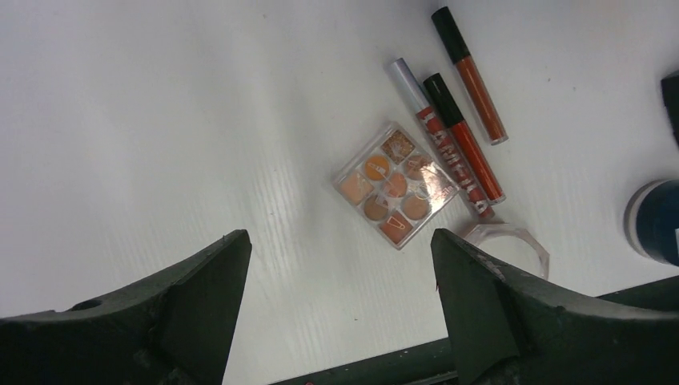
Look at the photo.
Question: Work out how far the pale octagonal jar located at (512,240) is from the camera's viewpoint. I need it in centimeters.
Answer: 23.8

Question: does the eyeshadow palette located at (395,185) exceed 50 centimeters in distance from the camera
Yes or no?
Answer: no

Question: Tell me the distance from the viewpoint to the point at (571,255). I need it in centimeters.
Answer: 26.6

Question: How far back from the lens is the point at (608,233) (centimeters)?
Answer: 26.5

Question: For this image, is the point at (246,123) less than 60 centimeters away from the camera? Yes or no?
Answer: yes

